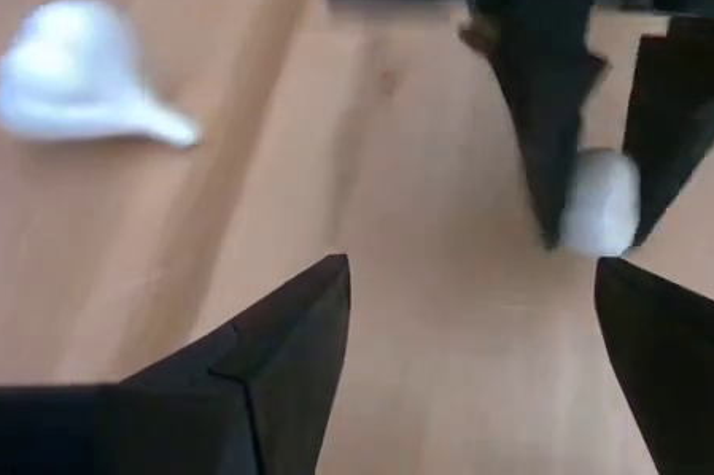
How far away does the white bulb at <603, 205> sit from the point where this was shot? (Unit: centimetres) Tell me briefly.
Estimated at 16.5 centimeters.
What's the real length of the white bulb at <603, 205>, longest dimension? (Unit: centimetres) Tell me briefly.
Maybe 3.5 centimeters.
